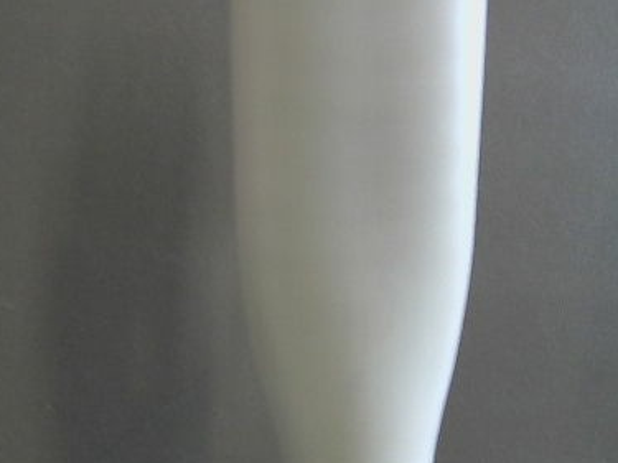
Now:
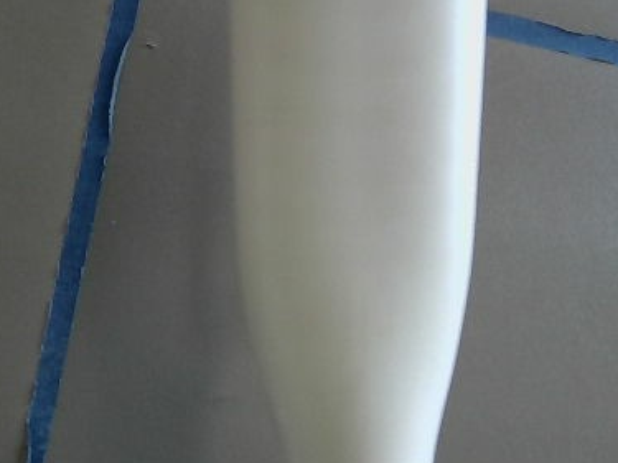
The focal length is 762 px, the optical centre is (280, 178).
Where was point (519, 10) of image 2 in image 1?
out of view
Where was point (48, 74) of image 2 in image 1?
out of view
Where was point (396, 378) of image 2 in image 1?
moved
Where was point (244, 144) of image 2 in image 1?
moved
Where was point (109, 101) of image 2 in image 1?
out of view
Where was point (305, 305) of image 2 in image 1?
moved
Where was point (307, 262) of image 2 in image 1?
moved
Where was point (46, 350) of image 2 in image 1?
out of view
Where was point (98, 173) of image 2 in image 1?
out of view
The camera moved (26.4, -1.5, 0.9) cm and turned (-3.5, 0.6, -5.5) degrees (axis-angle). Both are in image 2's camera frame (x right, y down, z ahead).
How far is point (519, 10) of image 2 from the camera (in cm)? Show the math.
In image 1: out of view, so can't triangulate
Estimated depth ≈ 30.9 cm
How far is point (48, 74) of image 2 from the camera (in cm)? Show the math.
In image 1: out of view, so can't triangulate
Estimated depth ≈ 29.4 cm
